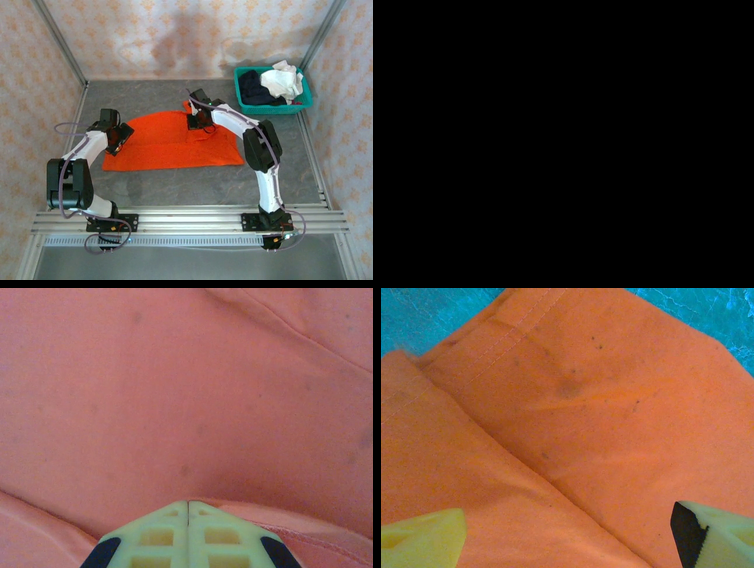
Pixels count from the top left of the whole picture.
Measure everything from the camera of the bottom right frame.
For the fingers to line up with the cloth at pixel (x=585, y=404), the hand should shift 1.1 cm to the right.
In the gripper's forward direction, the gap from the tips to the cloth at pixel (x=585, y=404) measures 7.2 cm.
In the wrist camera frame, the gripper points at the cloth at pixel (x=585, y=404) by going up.
